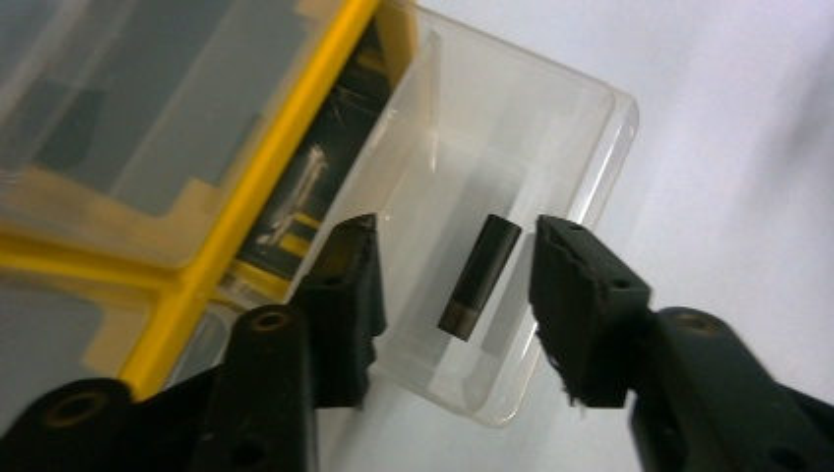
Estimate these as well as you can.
Find the depth of the dark cylinder. Use inches. Tell me briefly. 7.8 inches from the camera.
Width of the dark cylinder please. Use inches. Tell me briefly. Just about 0.6 inches.
What is the maximum extent of the dark cylinder in inches? Tell me briefly. Best guess, 2.3 inches.
